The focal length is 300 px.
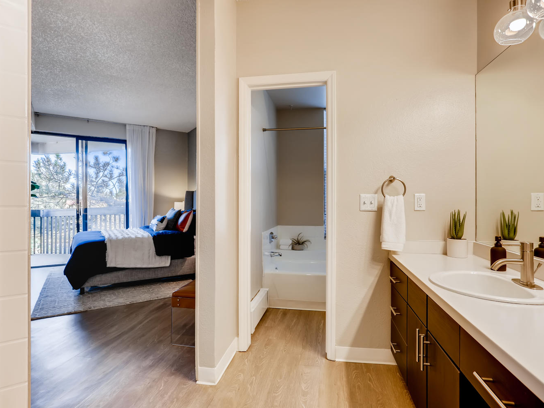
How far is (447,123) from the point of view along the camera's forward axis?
2.03 m

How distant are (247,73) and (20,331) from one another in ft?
6.67

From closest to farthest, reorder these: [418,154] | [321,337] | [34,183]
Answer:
[418,154], [321,337], [34,183]

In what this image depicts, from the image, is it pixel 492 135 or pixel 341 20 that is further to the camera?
pixel 341 20

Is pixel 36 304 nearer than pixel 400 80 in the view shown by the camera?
No

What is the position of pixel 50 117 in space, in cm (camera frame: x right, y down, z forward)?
(-405, -158, 543)

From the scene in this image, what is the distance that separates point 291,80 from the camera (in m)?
2.19

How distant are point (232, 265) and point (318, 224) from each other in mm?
2268

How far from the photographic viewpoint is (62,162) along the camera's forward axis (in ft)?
18.2

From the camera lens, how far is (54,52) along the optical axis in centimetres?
317

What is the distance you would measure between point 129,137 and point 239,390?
5711 mm

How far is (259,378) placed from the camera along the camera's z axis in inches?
75.8

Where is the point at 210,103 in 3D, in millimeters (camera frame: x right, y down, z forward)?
(-387, -631, 1863)

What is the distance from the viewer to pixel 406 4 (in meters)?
2.07

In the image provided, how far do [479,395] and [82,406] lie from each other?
6.30ft

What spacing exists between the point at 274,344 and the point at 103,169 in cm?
527

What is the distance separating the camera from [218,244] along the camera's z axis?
6.32 ft

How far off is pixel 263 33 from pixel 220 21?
1.36 ft

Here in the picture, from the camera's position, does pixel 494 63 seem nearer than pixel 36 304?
Yes

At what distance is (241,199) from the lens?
2.29 metres

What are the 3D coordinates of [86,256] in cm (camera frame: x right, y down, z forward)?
(-224, 63, 359)

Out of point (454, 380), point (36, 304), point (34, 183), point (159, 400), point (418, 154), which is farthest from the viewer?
point (34, 183)

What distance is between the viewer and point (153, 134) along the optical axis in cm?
641
